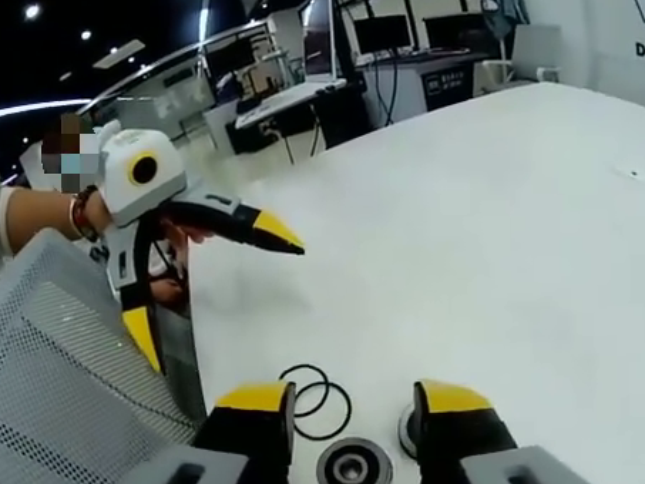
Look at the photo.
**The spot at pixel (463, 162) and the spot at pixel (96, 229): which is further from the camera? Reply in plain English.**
Of the spot at pixel (463, 162) and the spot at pixel (96, 229), the one sitting further away is the spot at pixel (463, 162).

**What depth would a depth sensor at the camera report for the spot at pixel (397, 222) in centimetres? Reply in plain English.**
The camera is separated from the spot at pixel (397, 222) by 32.8cm.

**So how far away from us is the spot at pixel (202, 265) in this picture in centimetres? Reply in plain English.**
Relative to the camera, the spot at pixel (202, 265) sits at a depth of 38.4cm.

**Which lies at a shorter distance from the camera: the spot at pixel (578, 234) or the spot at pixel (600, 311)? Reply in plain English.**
Comparing the spot at pixel (578, 234) and the spot at pixel (600, 311), the smaller distance from the camera belongs to the spot at pixel (600, 311).

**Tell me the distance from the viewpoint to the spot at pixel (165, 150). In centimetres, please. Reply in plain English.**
From where the picture was taken, the spot at pixel (165, 150) is about 21.3cm away.

